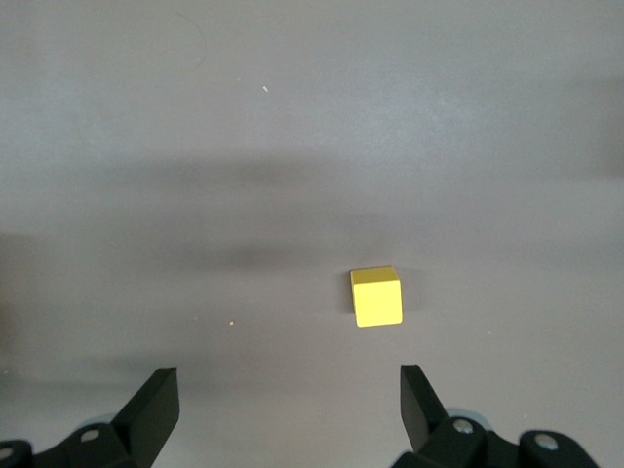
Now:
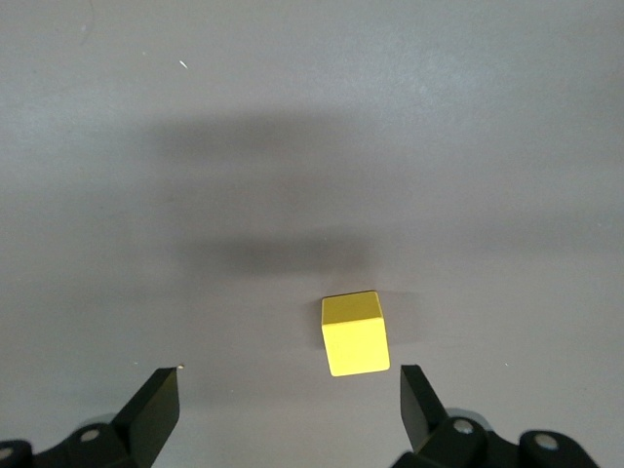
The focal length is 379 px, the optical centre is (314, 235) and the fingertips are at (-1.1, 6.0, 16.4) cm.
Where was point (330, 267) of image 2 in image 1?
[357, 246]
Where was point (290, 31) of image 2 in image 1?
[344, 72]
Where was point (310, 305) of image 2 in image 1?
[341, 276]
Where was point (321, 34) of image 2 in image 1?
[365, 75]
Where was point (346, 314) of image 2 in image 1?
[370, 278]
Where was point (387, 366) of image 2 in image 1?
[400, 320]
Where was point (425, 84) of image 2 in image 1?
[436, 114]
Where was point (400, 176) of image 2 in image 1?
[415, 179]
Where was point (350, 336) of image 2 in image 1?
[373, 295]
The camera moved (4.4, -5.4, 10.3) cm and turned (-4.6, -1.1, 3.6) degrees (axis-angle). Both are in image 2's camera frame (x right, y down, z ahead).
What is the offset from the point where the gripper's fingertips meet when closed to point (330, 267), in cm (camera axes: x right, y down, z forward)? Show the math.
In image 1: (357, 246)
Lens distortion: small
Without the rotation = (357, 246) rotated by (4.6, 1.1, -3.6) degrees = (364, 213)
Parallax in y = 213 − 267 = -54 px
Pixels from centre = 213 − 235 = -22 px
Depth = (focal length × move down − pixels from centre × move ahead) / parallax = (379 × (-5.4) − (-22) × 10.3) / (-54) = (-2046.6 − (-226.6)) / (-54) = -1820 / (-54) = 33.7 cm
Right of the camera = (x − centre x) × depth / focal length = (330 − 314) × 33.7 / 379 = 1.4 cm
Down from the camera = (y − centre y) × depth / focal length = (267 − 235) × 33.7 / 379 = 2.8 cm
From the fingertips = (right, down, depth) − fingertips = (1.4, 2.8, 33.7) − (-1.1, 6.0, 16.4) = (2.5, -3.2, 17.3) cm
Would closing now pinch that exact spot? no
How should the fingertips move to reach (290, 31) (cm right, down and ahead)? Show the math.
In image 1: (344, 72)
Lens distortion: small
Without the rotation = (344, 72) rotated by (4.6, 1.1, -3.6) degrees = (341, 32)
Parallax in x = 341 − 290 = 51 px
Pixels from centre = 341 − 314 = 27 px
Depth = (focal length × move right − pixels from centre × move ahead) / parallax = (379 × 4.4 − 27 × 10.3) / 51 = (1667.6 − 278.1) / 51 = 1389.5 / 51 = 27.2 cm
Right of the camera = (x − centre x) × depth / focal length = (290 − 314) × 27.2 / 379 = -1.7 cm
Down from the camera = (y − centre y) × depth / focal length = (31 − 235) × 27.2 / 379 = -14.6 cm
From the fingertips = (right, down, depth) − fingertips = (-1.7, -14.6, 27.2) − (-1.1, 6.0, 16.4) = (-0.6, -20.6, 10.8) cm
Would closing now pinch that exact spot? no
